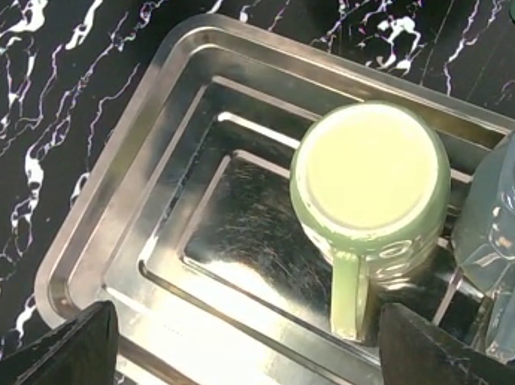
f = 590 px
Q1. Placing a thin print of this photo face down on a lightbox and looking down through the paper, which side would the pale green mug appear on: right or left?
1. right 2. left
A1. 2.

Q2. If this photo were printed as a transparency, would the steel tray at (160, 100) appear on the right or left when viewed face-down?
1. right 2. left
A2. 1.

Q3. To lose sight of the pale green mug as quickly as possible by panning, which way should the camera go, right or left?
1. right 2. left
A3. 2.

